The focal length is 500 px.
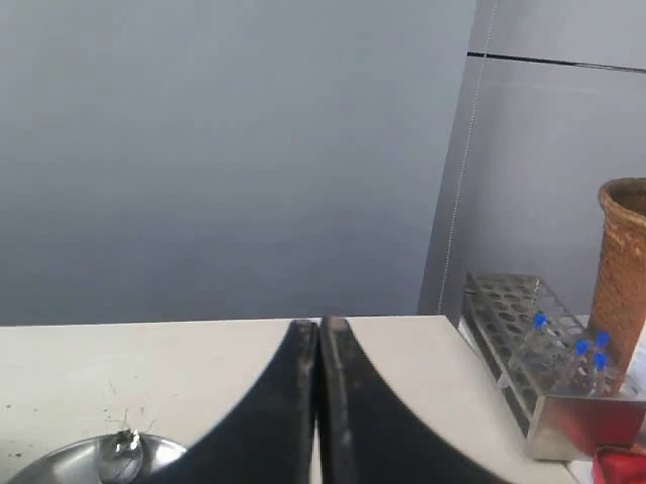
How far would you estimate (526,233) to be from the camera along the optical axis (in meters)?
1.169

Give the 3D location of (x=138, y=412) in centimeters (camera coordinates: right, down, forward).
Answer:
(-20.3, 21.3, 55.9)

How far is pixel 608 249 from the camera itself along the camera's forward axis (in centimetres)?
64.5

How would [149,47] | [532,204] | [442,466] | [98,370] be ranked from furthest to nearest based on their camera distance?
[532,204]
[149,47]
[98,370]
[442,466]

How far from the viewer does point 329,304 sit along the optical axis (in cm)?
108.5

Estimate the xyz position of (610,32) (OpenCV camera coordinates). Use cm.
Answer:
(58.5, -38.4, 101.8)

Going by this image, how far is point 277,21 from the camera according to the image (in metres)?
0.857

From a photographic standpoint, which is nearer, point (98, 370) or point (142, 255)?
point (98, 370)

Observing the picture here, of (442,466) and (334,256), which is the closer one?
(442,466)

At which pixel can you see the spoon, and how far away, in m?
(124, 444), 0.491 m

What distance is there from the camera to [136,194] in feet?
3.032

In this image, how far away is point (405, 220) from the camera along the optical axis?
104.5 cm

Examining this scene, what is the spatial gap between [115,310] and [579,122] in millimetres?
1052

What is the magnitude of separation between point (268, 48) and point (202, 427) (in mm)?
620

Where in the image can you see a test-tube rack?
(540, 374)

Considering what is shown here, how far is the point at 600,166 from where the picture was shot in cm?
113.9

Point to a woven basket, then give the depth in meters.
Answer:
(621, 262), 0.614 meters

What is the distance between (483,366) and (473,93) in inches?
22.69

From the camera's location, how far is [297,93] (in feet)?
2.976

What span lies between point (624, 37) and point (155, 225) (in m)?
1.012
